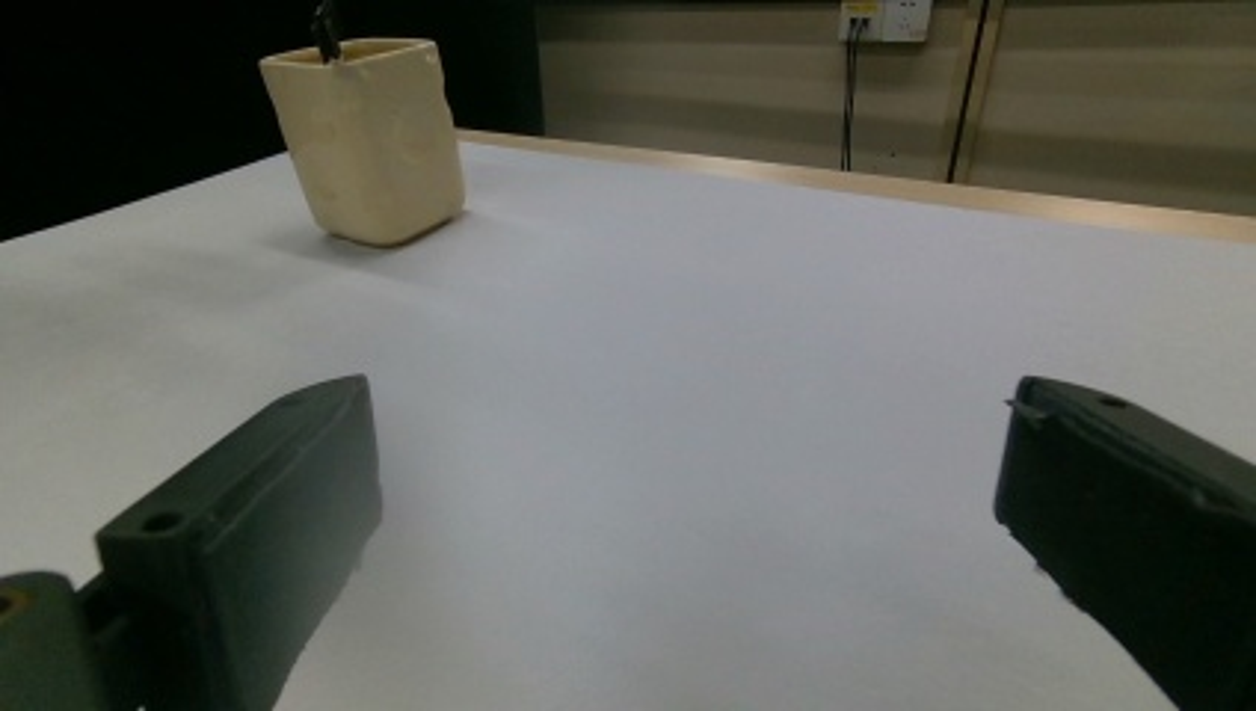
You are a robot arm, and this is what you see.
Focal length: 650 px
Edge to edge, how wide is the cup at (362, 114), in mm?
Somewhere near 96 mm.
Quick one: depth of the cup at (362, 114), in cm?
That's 35.2 cm.
